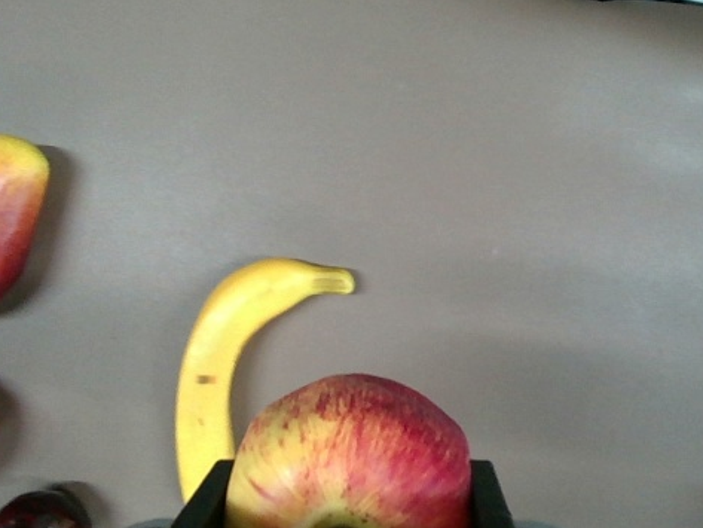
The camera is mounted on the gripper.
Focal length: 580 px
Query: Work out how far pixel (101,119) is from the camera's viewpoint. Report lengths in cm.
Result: Estimated at 39.8 centimeters.
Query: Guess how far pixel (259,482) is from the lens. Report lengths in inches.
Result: It's roughly 5.3 inches from the lens.
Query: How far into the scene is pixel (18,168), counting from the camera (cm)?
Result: It's about 35.9 centimeters away.
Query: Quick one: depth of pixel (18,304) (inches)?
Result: I'd estimate 15.7 inches.
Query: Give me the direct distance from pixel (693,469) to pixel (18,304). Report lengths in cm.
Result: roughly 48.6 centimeters
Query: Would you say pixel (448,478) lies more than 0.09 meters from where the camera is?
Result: yes
